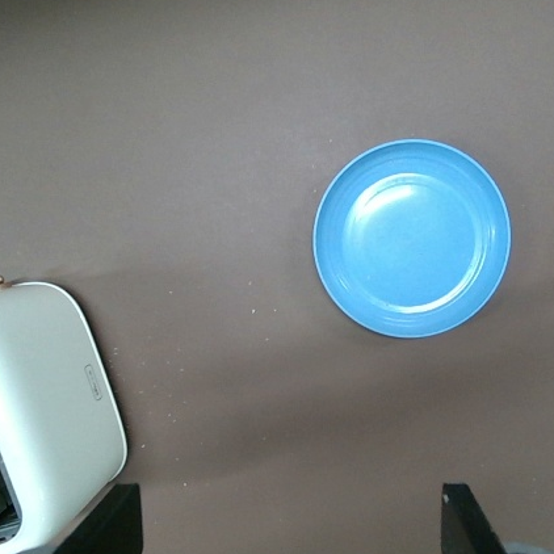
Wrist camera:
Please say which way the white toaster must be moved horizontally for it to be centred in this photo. right
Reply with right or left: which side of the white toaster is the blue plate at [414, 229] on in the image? right
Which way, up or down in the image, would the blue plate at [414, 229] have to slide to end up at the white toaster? down
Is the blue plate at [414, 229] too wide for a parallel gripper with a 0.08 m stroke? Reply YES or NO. YES
